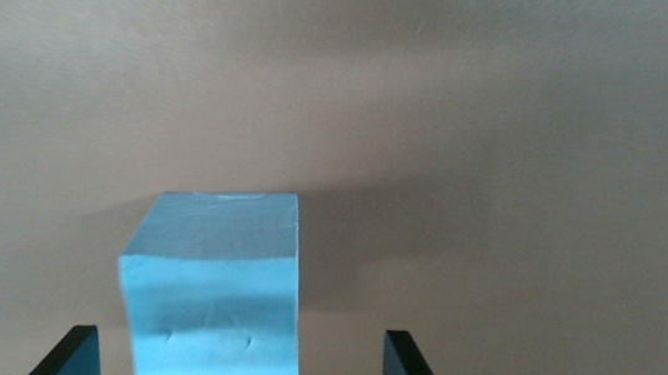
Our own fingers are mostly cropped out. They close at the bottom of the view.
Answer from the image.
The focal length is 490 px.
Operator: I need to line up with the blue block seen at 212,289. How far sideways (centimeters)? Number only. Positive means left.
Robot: 0.9
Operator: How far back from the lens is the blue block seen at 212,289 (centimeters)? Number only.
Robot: 15.7
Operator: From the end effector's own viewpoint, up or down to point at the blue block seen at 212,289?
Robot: up
